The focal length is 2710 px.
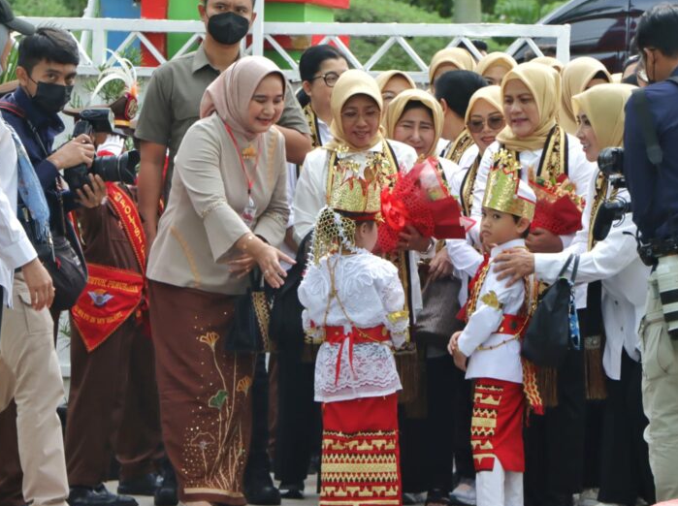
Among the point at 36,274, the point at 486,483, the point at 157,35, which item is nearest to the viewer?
the point at 36,274

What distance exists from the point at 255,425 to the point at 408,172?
5.58 ft

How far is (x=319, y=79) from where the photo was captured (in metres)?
13.7

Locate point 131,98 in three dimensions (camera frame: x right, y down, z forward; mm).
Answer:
(-997, -743, 13017)

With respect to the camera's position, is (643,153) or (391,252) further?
(391,252)

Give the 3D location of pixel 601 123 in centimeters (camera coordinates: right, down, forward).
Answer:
(112, -55, 1150)

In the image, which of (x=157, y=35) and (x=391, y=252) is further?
(x=157, y=35)

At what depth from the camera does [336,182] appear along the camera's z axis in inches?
449

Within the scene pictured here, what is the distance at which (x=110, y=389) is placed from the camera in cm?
1226

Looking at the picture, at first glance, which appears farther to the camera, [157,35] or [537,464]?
[157,35]

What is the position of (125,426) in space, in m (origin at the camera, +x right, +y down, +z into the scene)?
(-1.02, 0.83, 12.94)

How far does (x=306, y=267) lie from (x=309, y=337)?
386mm

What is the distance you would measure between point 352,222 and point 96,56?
6379mm

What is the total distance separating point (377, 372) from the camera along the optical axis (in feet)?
36.2

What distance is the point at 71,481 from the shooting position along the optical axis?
12.1 metres

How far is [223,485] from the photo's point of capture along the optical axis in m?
11.7

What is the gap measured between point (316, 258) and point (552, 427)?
1345 millimetres

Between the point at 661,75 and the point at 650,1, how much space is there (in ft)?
40.7

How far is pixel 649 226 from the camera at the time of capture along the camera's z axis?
392 inches

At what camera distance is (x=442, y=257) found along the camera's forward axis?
12.3 meters

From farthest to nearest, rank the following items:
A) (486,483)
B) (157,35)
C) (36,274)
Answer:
(157,35), (486,483), (36,274)

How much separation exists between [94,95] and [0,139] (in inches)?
167

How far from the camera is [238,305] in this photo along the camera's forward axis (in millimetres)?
11584
